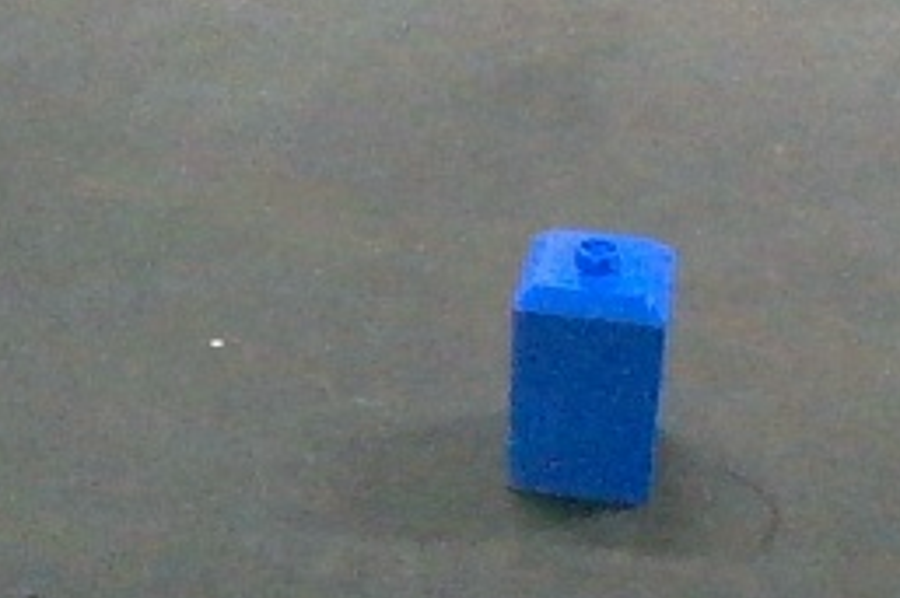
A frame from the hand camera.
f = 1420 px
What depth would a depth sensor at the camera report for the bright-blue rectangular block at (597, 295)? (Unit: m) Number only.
0.411
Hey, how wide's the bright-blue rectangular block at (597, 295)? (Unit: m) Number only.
0.044
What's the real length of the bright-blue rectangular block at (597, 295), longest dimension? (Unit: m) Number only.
0.083
